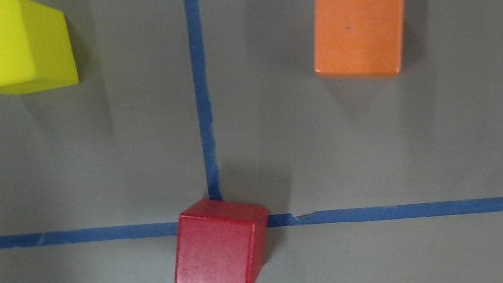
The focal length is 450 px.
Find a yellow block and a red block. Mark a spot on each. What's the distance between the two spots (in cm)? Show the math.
Yellow block: pixel (37, 62), depth ≈ 27.8 cm
Red block: pixel (220, 250), depth ≈ 28.4 cm
Difference across the image ≈ 16.1 cm
Depth difference = 28.4 - 27.8 = 0.6 cm
Straight-line distance = √(difference across the image² + depth difference²) = √(16.1² + 0.6²) = 16.1 cm
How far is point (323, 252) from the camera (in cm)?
33.2
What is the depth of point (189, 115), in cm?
32.0
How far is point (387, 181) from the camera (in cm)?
31.9
